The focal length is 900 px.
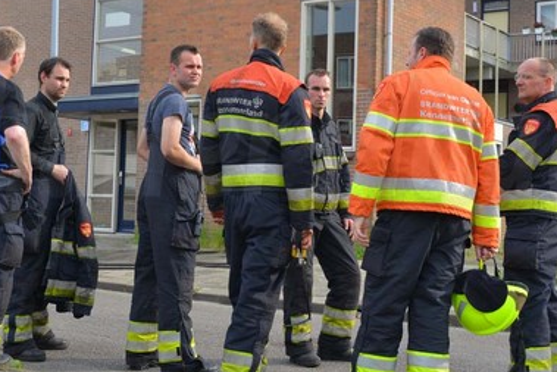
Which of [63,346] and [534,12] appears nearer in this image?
[63,346]

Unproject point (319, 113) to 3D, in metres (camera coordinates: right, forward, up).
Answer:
(0.30, 6.69, 0.53)

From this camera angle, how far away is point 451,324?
362 inches

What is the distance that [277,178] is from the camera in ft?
16.7

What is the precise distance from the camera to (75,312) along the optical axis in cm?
635

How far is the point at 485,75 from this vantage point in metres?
27.4

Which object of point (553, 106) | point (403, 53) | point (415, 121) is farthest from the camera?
point (403, 53)

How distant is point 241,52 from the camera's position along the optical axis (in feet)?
56.8

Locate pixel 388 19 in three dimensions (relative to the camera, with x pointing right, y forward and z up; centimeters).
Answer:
(194, 1593, 293)

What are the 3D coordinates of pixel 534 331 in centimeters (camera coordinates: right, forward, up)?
(151, 549, -86)

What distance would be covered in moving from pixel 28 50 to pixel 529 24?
17.6 meters

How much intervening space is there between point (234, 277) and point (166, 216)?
65 cm

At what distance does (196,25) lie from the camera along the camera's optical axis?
17941 mm

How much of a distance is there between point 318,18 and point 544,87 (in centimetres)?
1117

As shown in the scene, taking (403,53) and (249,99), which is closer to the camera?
(249,99)

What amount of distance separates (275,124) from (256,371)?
1.37m

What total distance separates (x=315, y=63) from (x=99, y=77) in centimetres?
712

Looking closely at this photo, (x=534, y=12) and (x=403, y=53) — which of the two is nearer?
(x=403, y=53)

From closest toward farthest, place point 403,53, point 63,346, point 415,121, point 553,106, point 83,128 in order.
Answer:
point 415,121, point 553,106, point 63,346, point 403,53, point 83,128

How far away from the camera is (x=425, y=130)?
187 inches

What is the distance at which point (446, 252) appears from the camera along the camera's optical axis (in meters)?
4.78

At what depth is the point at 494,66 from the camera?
26.5m

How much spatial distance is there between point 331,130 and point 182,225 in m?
1.61
